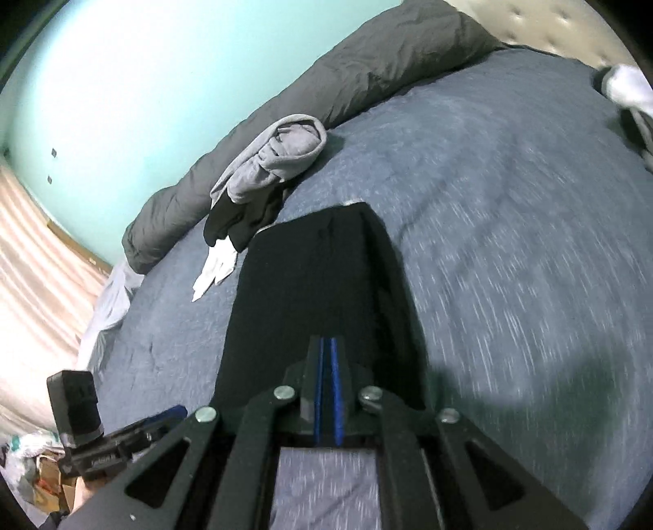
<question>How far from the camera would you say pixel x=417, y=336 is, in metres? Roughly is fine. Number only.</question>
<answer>0.20</answer>
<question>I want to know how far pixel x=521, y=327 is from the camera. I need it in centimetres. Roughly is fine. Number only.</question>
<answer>15</answer>
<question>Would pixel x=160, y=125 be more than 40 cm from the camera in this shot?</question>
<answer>yes</answer>
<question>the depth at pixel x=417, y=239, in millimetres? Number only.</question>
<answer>259</answer>
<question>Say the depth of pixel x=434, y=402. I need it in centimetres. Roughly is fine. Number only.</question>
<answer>16</answer>
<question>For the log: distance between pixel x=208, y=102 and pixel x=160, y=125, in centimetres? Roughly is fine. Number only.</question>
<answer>30</answer>
